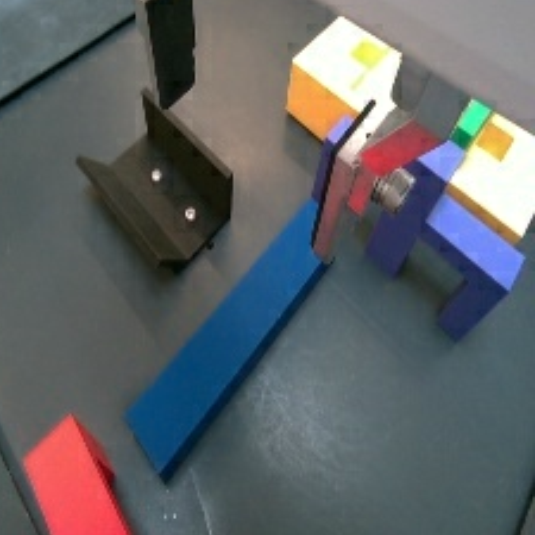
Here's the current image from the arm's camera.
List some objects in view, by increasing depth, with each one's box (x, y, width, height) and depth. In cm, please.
- red block: [361, 119, 81, 57], 9.8 cm
- blue rectangular bar: [126, 200, 200, 280], 25.5 cm
- purple plastic block: [421, 195, 104, 145], 25.9 cm
- blue rectangular bar: [423, 195, 102, 97], 27.0 cm
- green block: [452, 100, 40, 50], 30.2 cm
- purple plastic block: [366, 140, 98, 136], 30.6 cm
- yellow block: [447, 114, 88, 131], 30.8 cm
- purple plastic block: [311, 117, 43, 87], 32.0 cm
- black metal bracket: [76, 90, 157, 179], 36.4 cm
- yellow block: [285, 17, 114, 123], 37.3 cm

